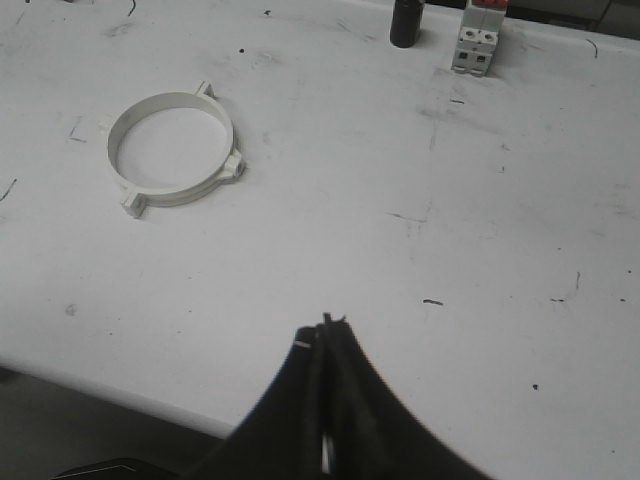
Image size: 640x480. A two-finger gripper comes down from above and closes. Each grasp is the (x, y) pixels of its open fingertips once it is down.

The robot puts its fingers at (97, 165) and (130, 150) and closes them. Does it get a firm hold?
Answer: Yes

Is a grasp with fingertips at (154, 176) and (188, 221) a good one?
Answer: Yes

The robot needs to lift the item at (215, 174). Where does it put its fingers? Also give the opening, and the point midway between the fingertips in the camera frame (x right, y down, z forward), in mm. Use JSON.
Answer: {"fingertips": [[99, 175], [130, 163]], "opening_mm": 29, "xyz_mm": [-188, -55, 462]}

